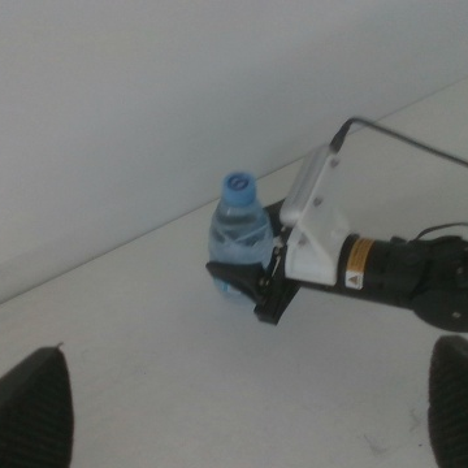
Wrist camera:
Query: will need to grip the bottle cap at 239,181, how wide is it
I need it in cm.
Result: 3.0 cm.
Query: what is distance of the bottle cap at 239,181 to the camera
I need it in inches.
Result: 21.4 in.
